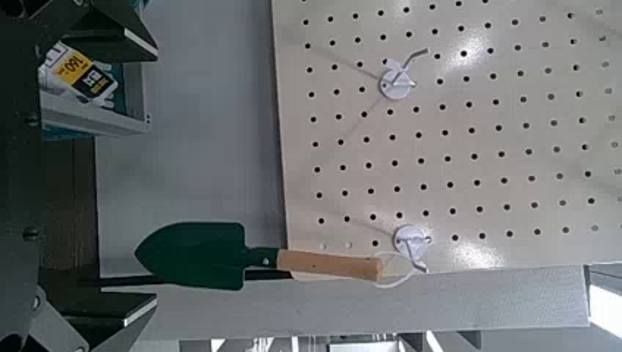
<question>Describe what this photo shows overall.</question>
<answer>A garden trowel with a wooden handle hangs by a white loop from a hook on a pegboard, with the picture appearing turned on its side. A second hook on the board is empty. Dark gripper parts run along the left edge, and a container with a yellow, black and white item is near the upper left.</answer>
<question>Estimate the camera's range to the trowel seen at (220, 255).</question>
<answer>Approximately 0.270 metres.</answer>
<question>If you stretched a string from the trowel seen at (220, 255) straight to pixel (515, 317), how long would it be?</question>
<answer>Approximately 0.341 metres.</answer>
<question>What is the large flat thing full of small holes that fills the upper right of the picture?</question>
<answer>A pegboard</answer>
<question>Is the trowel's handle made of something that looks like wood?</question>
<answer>Yes, the handle has a light brown, wooden look.</answer>
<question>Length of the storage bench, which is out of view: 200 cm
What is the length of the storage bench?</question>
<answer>The storage bench is 200 cm long.</answer>
